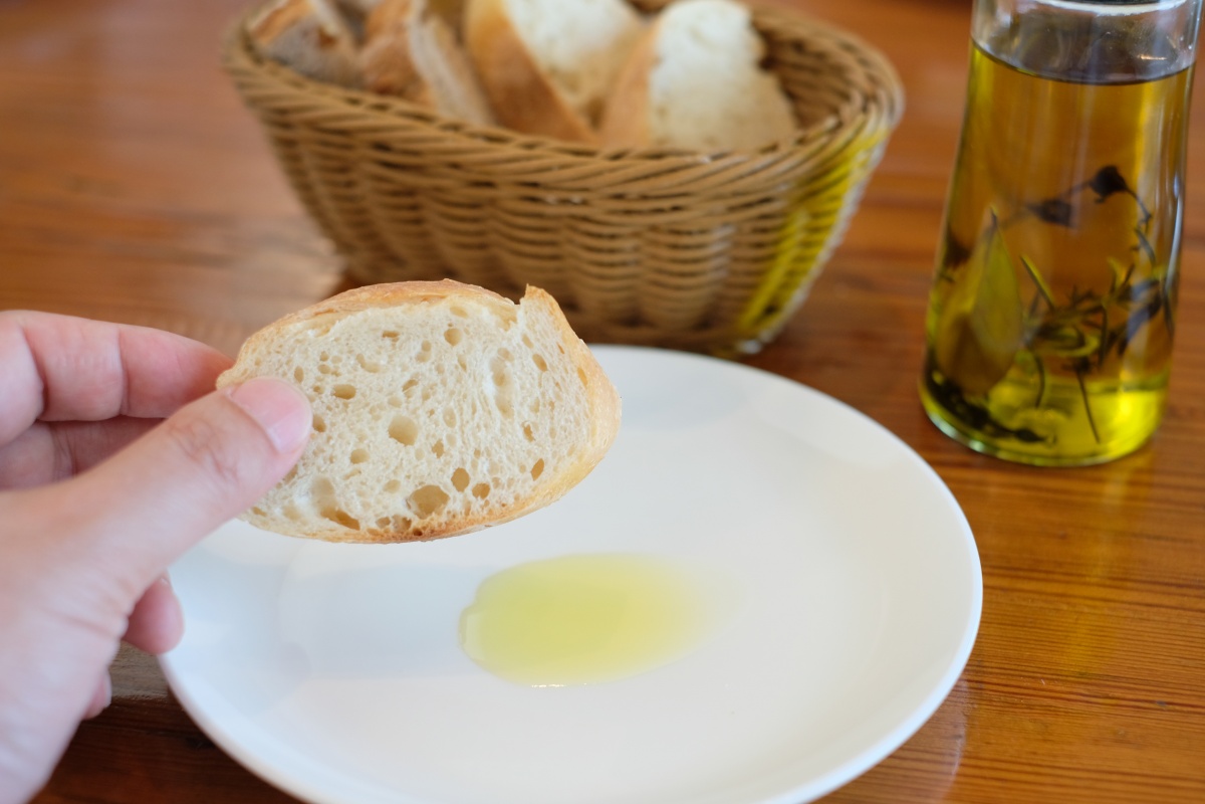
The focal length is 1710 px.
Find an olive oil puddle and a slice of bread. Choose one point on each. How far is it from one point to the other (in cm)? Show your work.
Olive oil puddle: pixel (588, 618), depth ≈ 40.6 cm
Slice of bread: pixel (432, 410), depth ≈ 38.0 cm
Difference in the image plane ≈ 6.1 cm
Depth difference = 40.6 - 38.0 = 2.6 cm
Total distance = sqrt(difference in the image plane^2 + depth difference^2) = sqrt(6.1^2 + 2.6^2) = 6.6 cm
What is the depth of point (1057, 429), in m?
0.459
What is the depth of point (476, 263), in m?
0.503
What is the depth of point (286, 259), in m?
0.582
